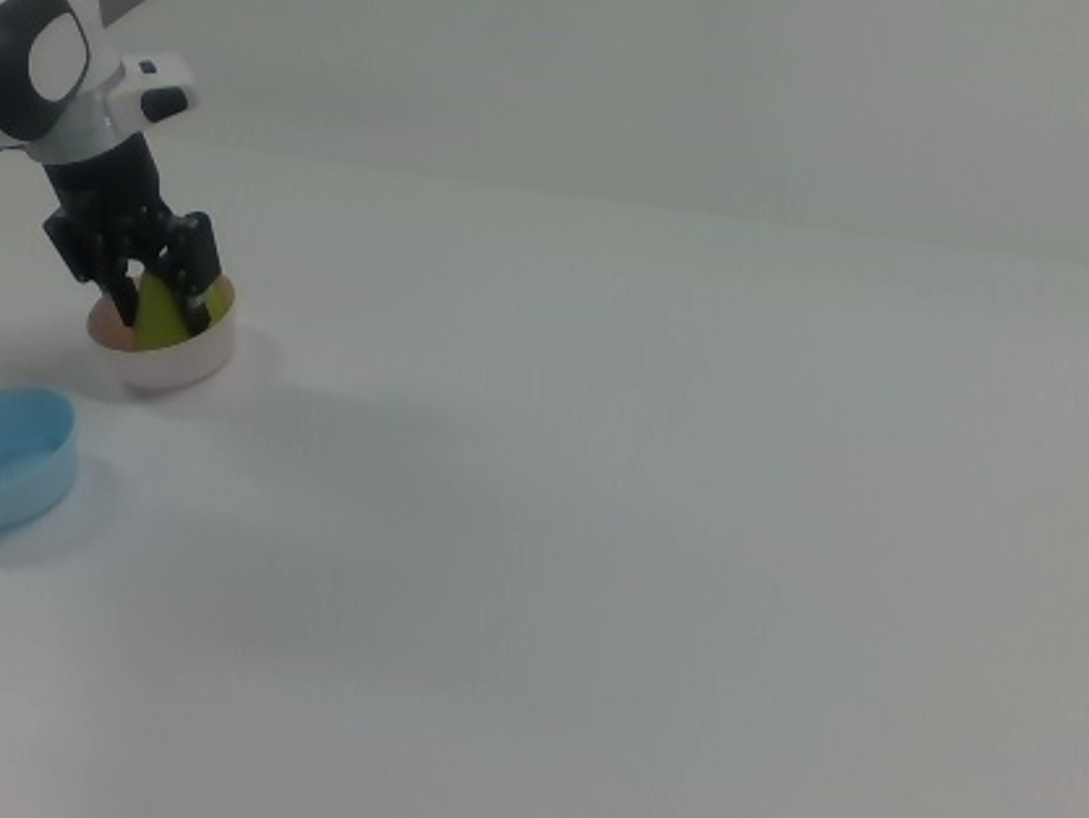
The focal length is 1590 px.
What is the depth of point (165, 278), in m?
1.20
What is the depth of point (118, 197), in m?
1.15
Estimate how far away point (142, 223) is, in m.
1.17
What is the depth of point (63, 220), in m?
1.22
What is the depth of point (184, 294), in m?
1.20
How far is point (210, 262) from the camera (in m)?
1.20
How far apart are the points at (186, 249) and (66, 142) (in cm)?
12.0
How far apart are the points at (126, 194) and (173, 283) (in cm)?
8.6
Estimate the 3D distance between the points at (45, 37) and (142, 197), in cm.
17.9
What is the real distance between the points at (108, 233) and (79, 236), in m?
0.05
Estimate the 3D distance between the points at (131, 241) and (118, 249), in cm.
3.1
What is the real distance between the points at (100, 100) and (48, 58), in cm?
9.4
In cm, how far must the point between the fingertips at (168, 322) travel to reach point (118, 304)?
4.1
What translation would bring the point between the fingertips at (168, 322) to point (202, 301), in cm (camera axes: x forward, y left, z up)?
-3.1, -3.2, 1.7
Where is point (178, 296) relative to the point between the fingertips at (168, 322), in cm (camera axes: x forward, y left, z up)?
-4.6, -1.7, 2.2
